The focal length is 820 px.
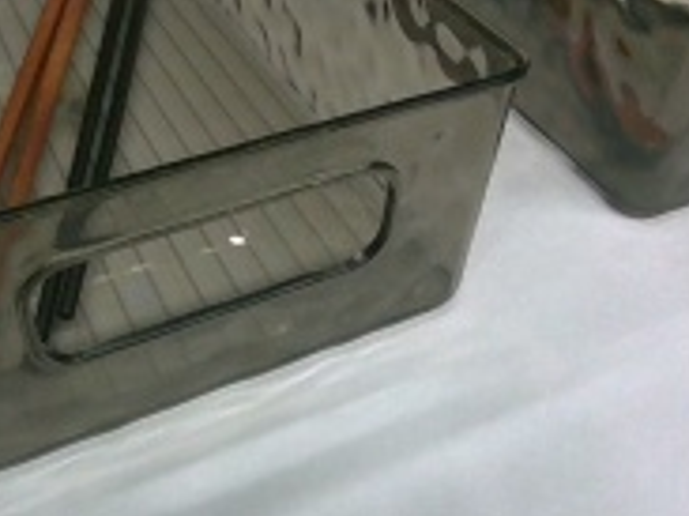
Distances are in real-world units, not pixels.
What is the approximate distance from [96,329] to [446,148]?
10.4cm

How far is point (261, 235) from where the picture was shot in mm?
245

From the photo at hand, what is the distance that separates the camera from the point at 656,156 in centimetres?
25.3

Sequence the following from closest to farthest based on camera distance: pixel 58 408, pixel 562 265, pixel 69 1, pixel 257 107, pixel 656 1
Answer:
pixel 58 408 < pixel 656 1 < pixel 562 265 < pixel 257 107 < pixel 69 1

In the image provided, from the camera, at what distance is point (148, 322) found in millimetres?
220

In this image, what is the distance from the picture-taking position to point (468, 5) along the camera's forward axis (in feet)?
1.004

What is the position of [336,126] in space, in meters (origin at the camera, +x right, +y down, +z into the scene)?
(-0.002, -0.027, 0.164)

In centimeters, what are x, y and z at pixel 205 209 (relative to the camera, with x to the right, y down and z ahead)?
(-2.8, -1.0, 16.0)

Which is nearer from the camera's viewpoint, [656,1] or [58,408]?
[58,408]

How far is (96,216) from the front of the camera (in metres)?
0.148

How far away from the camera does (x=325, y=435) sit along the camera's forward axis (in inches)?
8.02

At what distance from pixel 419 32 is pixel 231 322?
93mm

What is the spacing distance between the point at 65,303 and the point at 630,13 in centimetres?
17.9

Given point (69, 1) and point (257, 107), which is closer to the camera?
point (257, 107)

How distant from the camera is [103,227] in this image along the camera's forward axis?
0.151 meters

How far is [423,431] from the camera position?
0.680 feet

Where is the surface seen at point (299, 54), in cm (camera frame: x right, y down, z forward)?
(-1.6, -7.2, 28.5)

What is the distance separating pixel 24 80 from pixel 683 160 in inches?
8.56

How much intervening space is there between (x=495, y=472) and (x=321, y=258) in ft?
0.254

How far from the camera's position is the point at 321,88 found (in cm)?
27.6

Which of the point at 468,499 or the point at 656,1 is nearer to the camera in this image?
the point at 468,499

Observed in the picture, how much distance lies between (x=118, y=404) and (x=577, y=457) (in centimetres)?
11.2

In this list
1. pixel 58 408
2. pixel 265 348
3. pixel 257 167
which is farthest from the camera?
pixel 265 348
